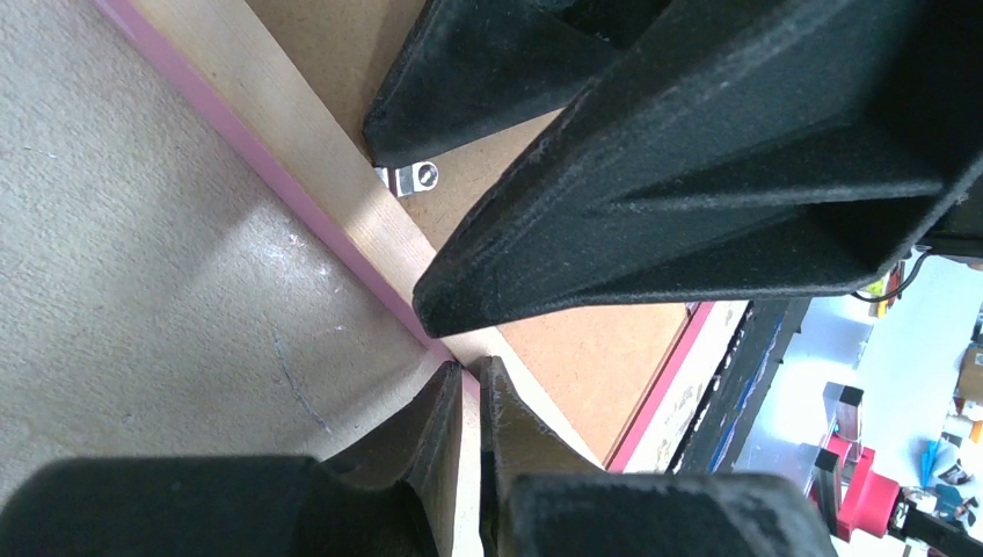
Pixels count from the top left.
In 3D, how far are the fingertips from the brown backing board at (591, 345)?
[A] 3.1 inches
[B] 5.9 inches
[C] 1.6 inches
A
